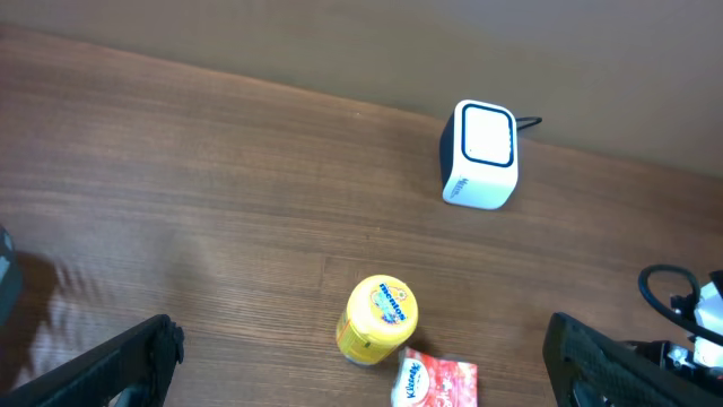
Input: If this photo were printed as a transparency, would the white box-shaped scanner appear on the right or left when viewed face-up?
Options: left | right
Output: right
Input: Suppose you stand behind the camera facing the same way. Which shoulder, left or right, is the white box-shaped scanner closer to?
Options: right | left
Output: right
